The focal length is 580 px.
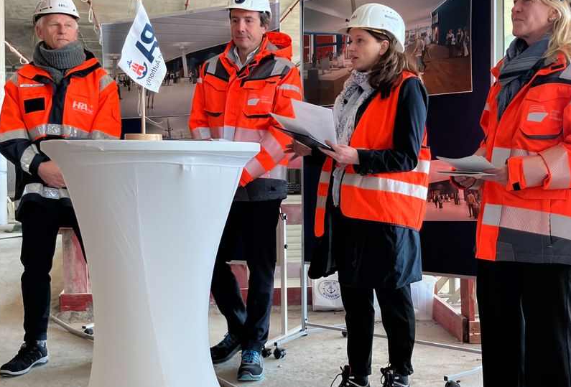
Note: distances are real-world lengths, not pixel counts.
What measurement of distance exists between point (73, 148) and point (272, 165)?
45.6 inches

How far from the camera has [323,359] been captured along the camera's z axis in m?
3.03

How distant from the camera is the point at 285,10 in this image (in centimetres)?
1236

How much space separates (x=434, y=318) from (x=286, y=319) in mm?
1082

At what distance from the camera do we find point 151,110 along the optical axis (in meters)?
3.65

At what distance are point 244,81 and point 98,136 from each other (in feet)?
2.24

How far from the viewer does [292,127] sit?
1974mm

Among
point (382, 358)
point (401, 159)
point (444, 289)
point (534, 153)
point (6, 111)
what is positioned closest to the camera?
point (534, 153)

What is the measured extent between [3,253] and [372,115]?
5.73 m

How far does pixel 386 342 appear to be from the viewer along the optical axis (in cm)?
330

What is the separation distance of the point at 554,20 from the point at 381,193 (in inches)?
30.8

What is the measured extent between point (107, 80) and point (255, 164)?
31.0 inches

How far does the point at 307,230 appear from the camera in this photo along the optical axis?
3305mm

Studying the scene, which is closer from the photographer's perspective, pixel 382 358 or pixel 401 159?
pixel 401 159

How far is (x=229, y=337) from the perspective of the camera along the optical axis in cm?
291

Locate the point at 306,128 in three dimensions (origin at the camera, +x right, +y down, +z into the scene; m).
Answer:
(0.07, -0.22, 1.97)

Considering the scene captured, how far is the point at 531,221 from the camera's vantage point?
1.66 m

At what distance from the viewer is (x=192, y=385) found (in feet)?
5.39

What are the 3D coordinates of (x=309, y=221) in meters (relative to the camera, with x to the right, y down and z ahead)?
(0.14, 0.16, 3.29)

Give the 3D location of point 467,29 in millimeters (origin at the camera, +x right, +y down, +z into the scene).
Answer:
(851, -769, 2747)

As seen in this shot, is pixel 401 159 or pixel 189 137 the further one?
pixel 189 137

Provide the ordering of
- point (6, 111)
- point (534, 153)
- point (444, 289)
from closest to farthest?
point (534, 153) → point (6, 111) → point (444, 289)

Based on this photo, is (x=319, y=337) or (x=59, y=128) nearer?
(x=59, y=128)
